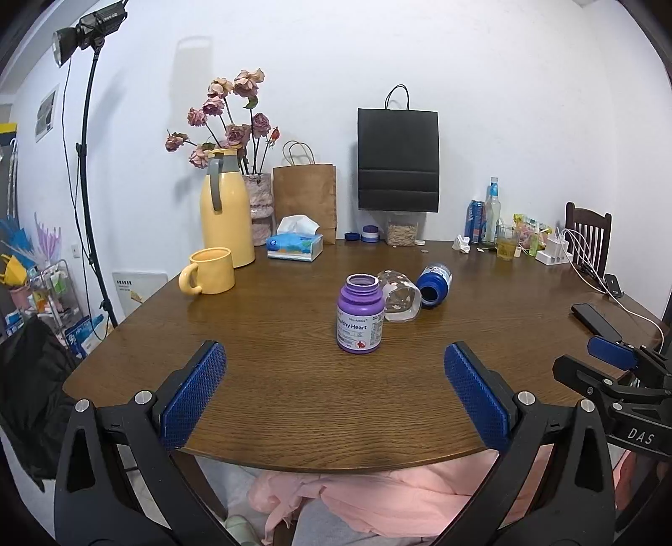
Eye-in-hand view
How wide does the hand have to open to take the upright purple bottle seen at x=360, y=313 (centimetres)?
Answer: 6.0 centimetres
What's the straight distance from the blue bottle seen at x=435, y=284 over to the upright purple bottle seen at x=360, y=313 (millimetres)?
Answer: 188 millimetres
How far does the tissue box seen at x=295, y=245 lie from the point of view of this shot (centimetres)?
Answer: 67.5 centimetres
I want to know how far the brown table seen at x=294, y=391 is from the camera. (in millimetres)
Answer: 275 millimetres
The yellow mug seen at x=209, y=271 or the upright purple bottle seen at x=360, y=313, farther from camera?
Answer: The yellow mug
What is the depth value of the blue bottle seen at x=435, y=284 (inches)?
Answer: 17.0 inches
